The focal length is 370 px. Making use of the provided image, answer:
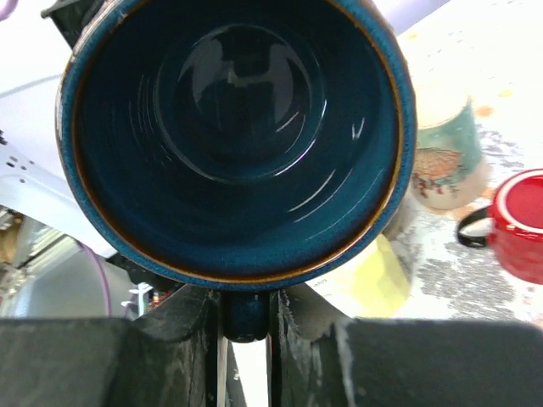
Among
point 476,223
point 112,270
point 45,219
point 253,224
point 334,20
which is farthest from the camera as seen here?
point 112,270

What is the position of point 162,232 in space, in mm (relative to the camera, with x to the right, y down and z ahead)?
(-32, 9, 105)

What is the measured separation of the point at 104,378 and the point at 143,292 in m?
0.672

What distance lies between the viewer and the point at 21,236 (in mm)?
1066

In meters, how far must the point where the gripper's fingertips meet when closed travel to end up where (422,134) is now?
0.313

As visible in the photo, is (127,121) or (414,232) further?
(414,232)

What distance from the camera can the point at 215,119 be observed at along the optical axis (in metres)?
0.127

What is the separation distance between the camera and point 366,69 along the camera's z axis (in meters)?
0.095

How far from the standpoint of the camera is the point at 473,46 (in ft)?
2.036

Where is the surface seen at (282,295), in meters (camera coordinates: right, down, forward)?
(0.003, 0.024, 0.095)

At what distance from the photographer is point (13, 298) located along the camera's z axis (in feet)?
2.857

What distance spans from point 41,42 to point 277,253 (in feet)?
1.070

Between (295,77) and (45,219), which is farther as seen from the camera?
(45,219)

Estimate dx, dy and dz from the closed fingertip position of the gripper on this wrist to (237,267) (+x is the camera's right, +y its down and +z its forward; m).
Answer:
(0.000, -0.002, -0.046)

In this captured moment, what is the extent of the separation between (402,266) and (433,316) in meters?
0.070

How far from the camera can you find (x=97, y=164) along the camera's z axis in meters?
0.094

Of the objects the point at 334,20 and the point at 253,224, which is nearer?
the point at 334,20

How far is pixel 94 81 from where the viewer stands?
0.279ft

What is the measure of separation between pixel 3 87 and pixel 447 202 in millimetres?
502

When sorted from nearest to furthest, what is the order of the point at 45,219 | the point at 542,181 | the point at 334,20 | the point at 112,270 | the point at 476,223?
the point at 334,20 < the point at 542,181 < the point at 476,223 < the point at 45,219 < the point at 112,270

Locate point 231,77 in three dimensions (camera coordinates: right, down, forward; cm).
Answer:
(-1.4, -4.2, 12.2)

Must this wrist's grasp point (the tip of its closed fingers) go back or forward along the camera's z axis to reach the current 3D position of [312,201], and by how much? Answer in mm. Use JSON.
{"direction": "back", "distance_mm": 31}

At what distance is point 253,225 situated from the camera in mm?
116

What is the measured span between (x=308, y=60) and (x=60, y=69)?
12.06 inches

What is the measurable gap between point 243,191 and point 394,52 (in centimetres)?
6.4

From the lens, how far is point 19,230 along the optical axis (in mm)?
1180

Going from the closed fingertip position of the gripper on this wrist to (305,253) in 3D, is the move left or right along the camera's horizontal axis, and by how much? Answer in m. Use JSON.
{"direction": "right", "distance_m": 0.019}
